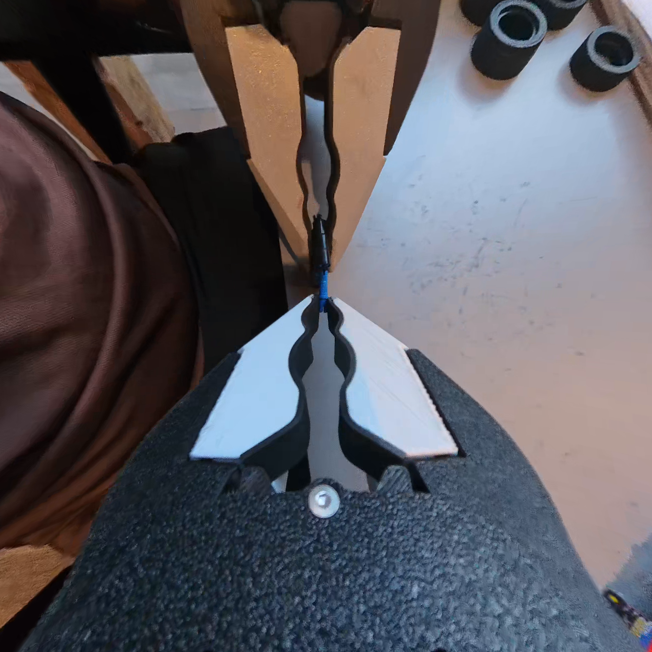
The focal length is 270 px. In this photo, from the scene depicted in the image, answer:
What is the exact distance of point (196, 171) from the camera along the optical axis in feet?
0.95

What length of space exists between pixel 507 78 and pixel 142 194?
338mm

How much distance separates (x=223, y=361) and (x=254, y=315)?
18.7 centimetres

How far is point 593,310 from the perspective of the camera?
0.19m

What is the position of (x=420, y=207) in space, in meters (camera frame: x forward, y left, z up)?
(0.196, -0.068, 0.085)

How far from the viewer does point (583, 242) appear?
197 mm

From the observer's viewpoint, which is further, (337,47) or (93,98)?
(93,98)

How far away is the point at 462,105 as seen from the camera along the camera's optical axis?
0.686 ft

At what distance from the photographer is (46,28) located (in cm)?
22.2

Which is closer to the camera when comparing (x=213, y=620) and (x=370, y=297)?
(x=213, y=620)

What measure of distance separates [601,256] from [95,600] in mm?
292

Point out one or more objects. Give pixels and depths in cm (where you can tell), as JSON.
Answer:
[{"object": "tabletop stand black tyres", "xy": [508, 38]}, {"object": "blue pin", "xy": [323, 287], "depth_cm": 14.8}]

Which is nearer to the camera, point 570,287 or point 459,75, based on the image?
point 570,287

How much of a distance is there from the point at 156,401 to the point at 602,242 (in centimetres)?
34.8

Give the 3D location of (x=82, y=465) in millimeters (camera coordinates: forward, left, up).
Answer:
(178, 159, -91)

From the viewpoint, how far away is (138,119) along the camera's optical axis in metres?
0.71

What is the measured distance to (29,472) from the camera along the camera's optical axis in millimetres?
151

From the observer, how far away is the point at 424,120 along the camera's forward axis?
0.21 meters
